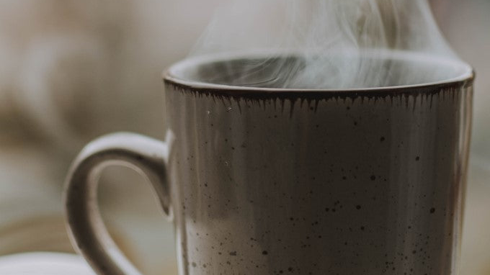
Operator: What's farther from the viewpoint: the mug rim at (309, 91) or the mug handle at (104, 243)?
Robot: the mug handle
Operator: What's farther from the viewpoint: pixel (81, 190) or pixel (304, 114)?
Robot: pixel (81, 190)
Operator: distance from the mug handle at (104, 243) to the speckled mug at (300, 245)? (Unit: inches) Spell it out.
Robot: three inches
Operator: How far off is the speckled mug at (300, 245) from whoever took this picture? (Unit: inches) Spell it out.
Robot: twelve inches
Operator: Report the depth value at pixel (390, 216). (Unit: inches) Spell it out.
Robot: twelve inches
Operator: Depth to pixel (312, 158), please. (Unit: inches) Spell it out.
Robot: twelve inches
